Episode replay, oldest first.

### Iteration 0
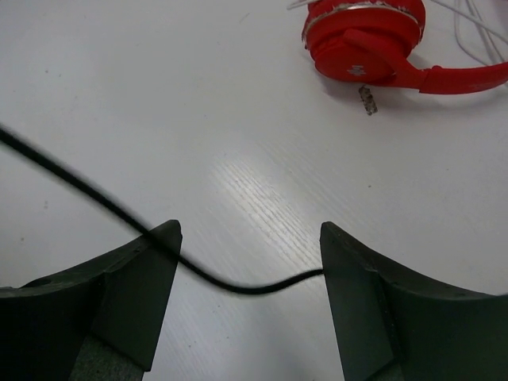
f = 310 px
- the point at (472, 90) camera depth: 233 mm

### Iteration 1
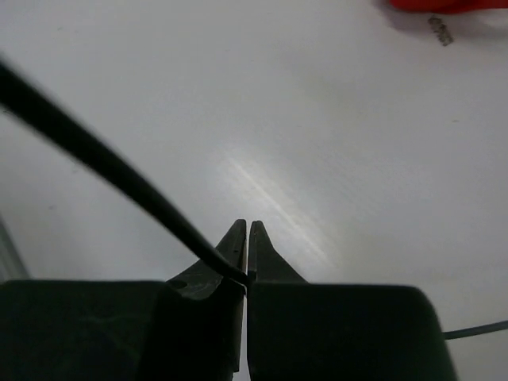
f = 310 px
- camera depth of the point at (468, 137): 217 mm
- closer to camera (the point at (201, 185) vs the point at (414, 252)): The point at (414, 252)
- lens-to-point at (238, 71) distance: 281 mm
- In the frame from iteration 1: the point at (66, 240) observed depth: 268 mm
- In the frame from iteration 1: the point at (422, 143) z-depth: 224 mm
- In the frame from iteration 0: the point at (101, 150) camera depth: 329 mm
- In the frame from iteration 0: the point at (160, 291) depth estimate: 120 mm
